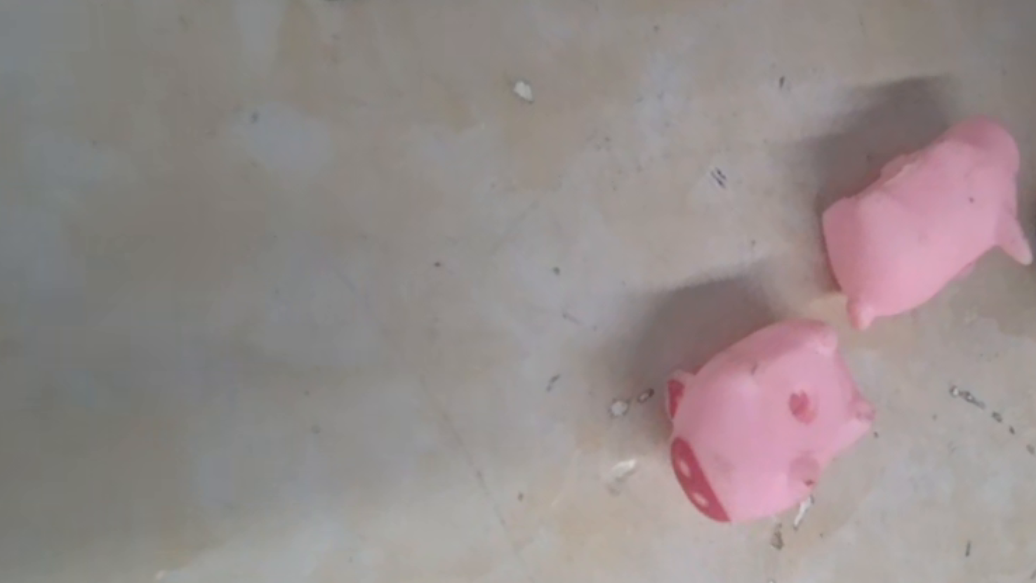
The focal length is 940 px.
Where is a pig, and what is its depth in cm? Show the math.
Pixel: (910, 231)
Edge pixels: (828, 259), (1015, 185)
Apparent size = sqrt((1015 - 828)**2 + (259 - 185)**2) = 201 px
True size ~ 4.0 cm
Distance = focal length * true size / apparent size = 940 * 4.0 / 201 = 18.7 cm
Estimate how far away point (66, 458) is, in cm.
16.1
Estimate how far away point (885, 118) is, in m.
0.219
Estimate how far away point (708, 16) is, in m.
0.205
